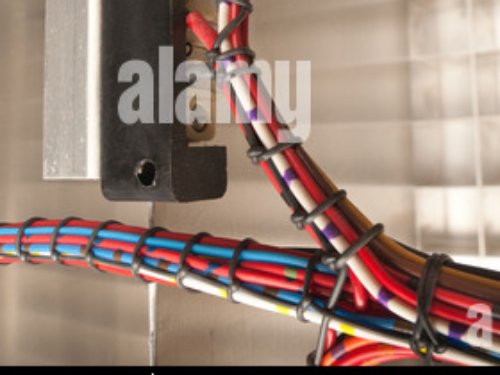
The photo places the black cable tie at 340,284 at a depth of 17.7 centimetres.
